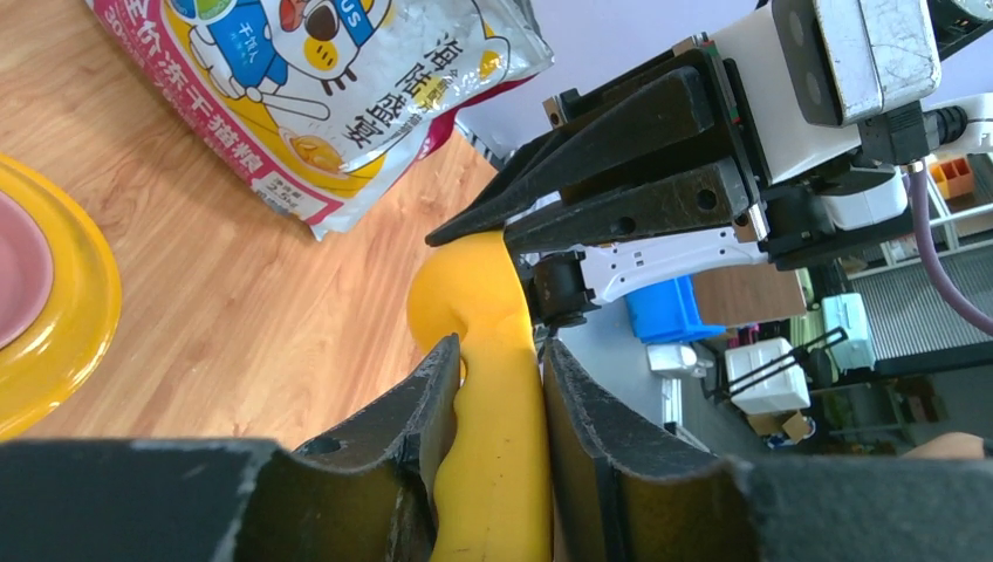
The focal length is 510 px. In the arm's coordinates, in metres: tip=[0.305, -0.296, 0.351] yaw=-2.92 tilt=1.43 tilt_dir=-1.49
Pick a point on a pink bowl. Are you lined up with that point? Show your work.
Pink bowl: at (26, 252)
Spot straight below the gripper: (500, 344)
Error right in the picture ≈ -0.120 m
Error up in the picture ≈ 0.105 m
Picture right, in the arm's axes = (cos(yaw), sin(yaw)) = (cos(-2.92), sin(-2.92)) = (-0.976, -0.220)
Picture up, in the arm's axes = (-sin(yaw), cos(yaw)) = (0.220, -0.976)
Move = error right × picture right + error up × picture up = -0.120 × (-0.976, -0.220) + 0.105 × (0.220, -0.976) = (0.140, -0.076) m
Goal = tip + move = (0.305, -0.296) + (0.140, -0.076) = (0.445, -0.372) m
Length of the move = √(0.140² + (-0.076)²) = 0.159 m
Lined up (within 0.02 m)? 0.159 ≥ 0.02, so no
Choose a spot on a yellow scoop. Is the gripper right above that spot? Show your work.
Yellow scoop: at (466, 301)
Spot straight below the gripper: (500, 344)
Error right in the picture ≈ -0.002 m
Error up in the picture ≈ 0.018 m
Picture right, in the arm's axes = (cos(yaw), sin(yaw)) = (cos(-2.92), sin(-2.92)) = (-0.976, -0.220)
Picture up, in the arm's axes = (-sin(yaw), cos(yaw)) = (0.220, -0.976)
Move = error right × picture right + error up × picture up = -0.002 × (-0.976, -0.220) + 0.018 × (0.220, -0.976) = (0.006, -0.017) m
Goal = tip + move = (0.305, -0.296) + (0.006, -0.017) = (0.311, -0.313) m
Length of the move = √(0.006² + (-0.017)²) = 0.018 m
Lined up (within 0.02 m)? 0.018 < 0.02, so yes
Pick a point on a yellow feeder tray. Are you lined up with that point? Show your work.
Yellow feeder tray: at (49, 360)
Spot straight below the gripper: (500, 344)
Error right in the picture ≈ -0.088 m
Error up in the picture ≈ 0.046 m (measured parallel to the ground, though from here the point appears below the landing spot)
Picture right, in the arm's axes = (cos(yaw), sin(yaw)) = (cos(-2.92), sin(-2.92)) = (-0.976, -0.220)
Picture up, in the arm's axes = (-sin(yaw), cos(yaw)) = (0.220, -0.976)
Move = error right × picture right + error up × picture up = -0.088 × (-0.976, -0.220) + 0.046 × (0.220, -0.976) = (0.096, -0.026) m
Goal = tip + move = (0.305, -0.296) + (0.096, -0.026) = (0.401, -0.322) m
Length of the move = √(0.096² + (-0.026)²) = 0.099 m
Lined up (within 0.02 m)? 0.099 ≥ 0.02, so no
